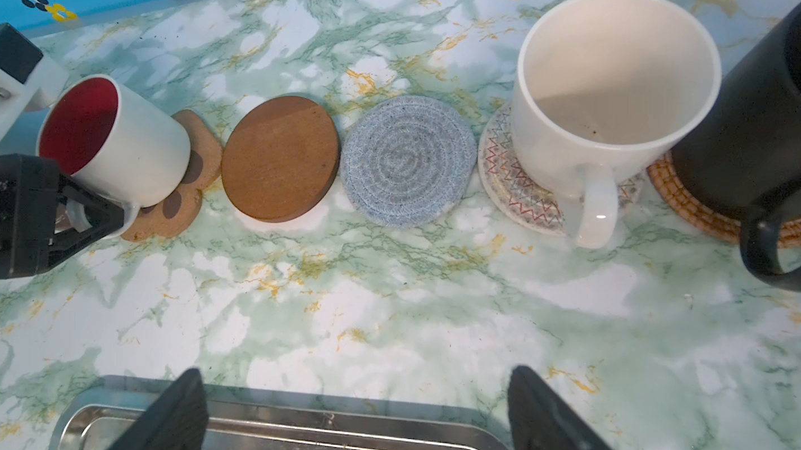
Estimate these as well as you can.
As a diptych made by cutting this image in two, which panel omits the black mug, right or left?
left
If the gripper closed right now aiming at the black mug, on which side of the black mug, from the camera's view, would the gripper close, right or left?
left
